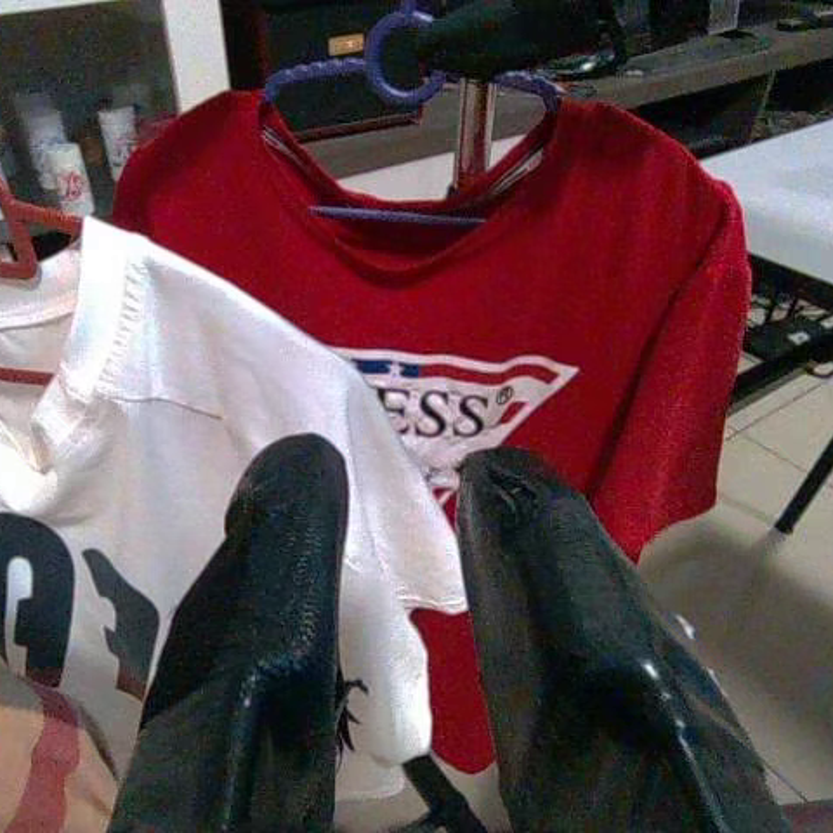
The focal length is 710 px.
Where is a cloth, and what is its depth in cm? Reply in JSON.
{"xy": [568, 328], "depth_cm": 41.6}
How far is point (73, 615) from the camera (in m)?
0.393
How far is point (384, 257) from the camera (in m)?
0.417
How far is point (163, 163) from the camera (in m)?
0.409
